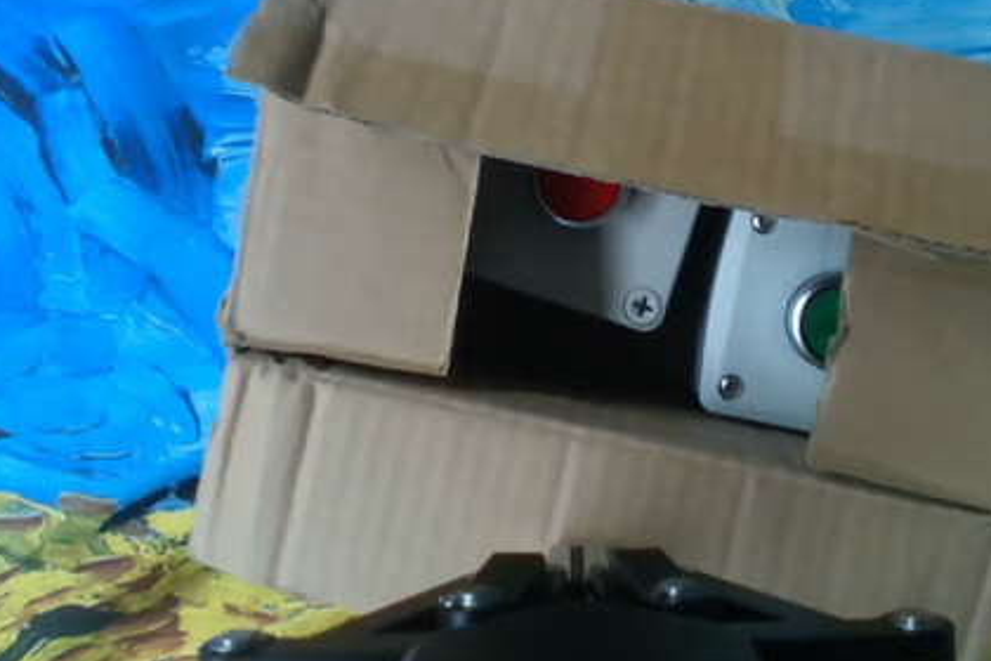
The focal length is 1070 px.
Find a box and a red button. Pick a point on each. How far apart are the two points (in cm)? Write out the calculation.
Box: pixel (435, 57), depth ≈ 24.8 cm
Red button: pixel (581, 199), depth ≈ 31.2 cm
Difference in the image plane ≈ 4.4 cm
Depth difference = 31.2 - 24.8 = 6.4 cm
Distance = √(difference in the image plane² + depth difference²) = √(4.4² + 6.4²) = 7.8 cm
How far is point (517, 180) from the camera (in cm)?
31.5
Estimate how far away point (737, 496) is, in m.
0.26
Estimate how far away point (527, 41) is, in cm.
25.3
